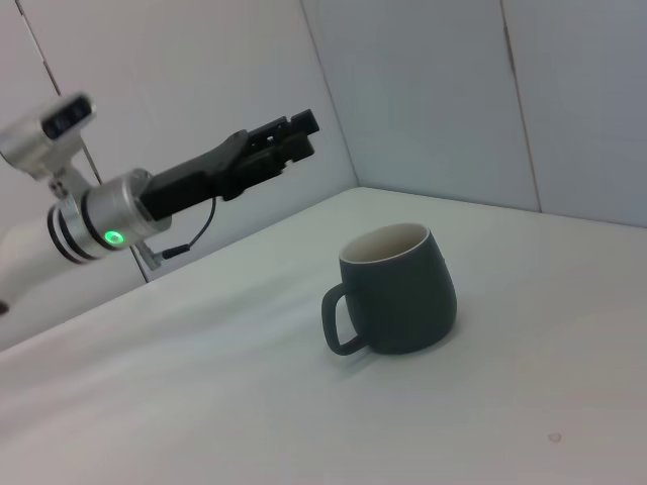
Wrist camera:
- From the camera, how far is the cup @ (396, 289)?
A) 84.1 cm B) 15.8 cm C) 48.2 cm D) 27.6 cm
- C) 48.2 cm
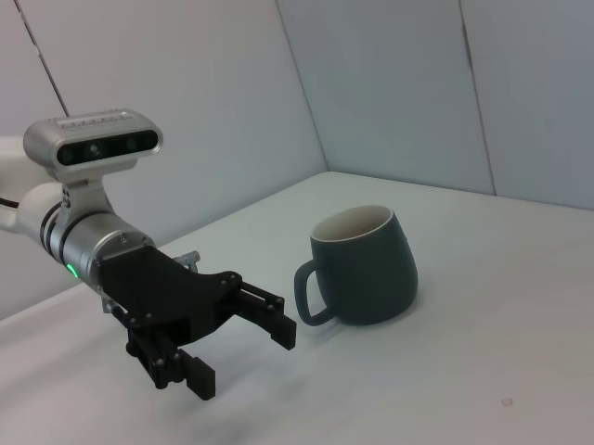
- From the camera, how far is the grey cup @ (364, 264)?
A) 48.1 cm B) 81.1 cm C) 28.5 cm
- A) 48.1 cm
